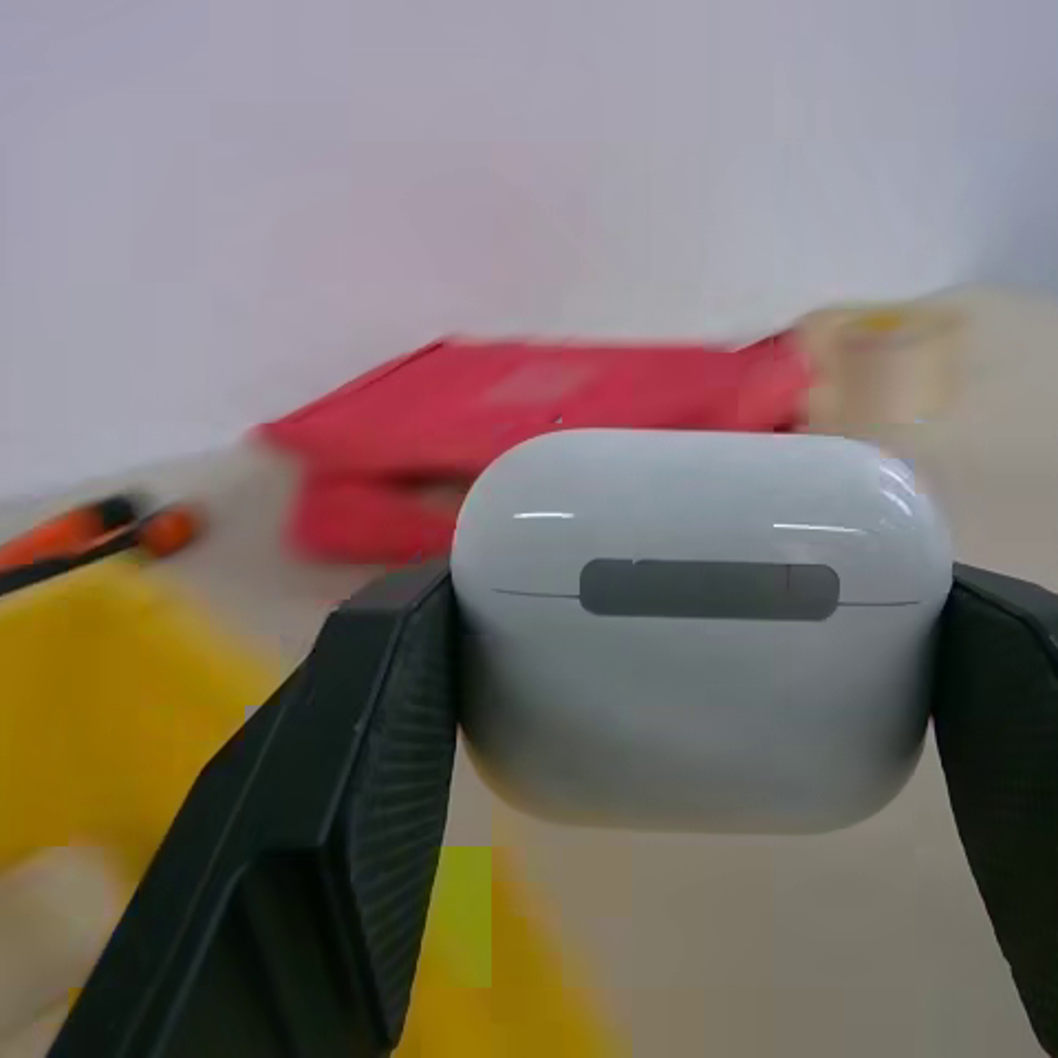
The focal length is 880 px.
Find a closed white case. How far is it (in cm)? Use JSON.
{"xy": [706, 627], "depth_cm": 8.6}
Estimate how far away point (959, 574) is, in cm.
8.9
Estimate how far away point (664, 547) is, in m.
0.085
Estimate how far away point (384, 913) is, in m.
0.066
